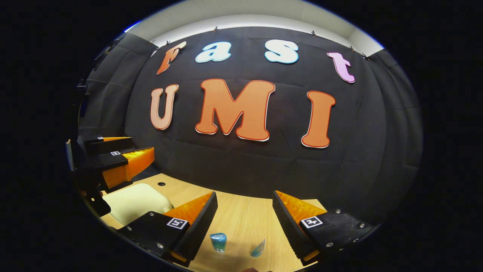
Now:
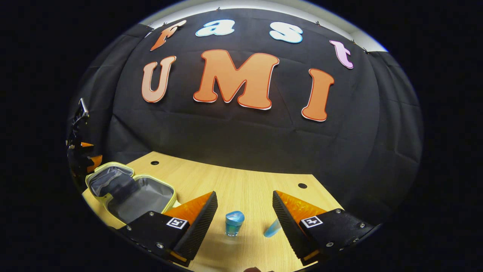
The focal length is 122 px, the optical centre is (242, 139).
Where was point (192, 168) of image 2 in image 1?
[196, 192]
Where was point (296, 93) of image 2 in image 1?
[295, 120]
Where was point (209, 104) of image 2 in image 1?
[210, 136]
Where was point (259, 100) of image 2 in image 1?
[257, 131]
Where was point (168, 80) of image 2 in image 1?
[173, 109]
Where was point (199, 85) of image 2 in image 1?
[200, 117]
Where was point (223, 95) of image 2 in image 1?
[222, 127]
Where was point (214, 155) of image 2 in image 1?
[217, 181]
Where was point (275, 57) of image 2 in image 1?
[271, 83]
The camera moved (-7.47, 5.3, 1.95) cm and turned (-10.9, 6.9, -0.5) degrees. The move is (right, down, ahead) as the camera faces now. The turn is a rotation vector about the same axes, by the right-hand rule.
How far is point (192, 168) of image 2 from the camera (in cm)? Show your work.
In image 1: (196, 192)
Lens distortion: too large to triangulate
Depth ≈ 62.3 cm
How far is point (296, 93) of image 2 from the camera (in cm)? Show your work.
In image 1: (295, 120)
Lens distortion: too large to triangulate
Depth ≈ 50.1 cm
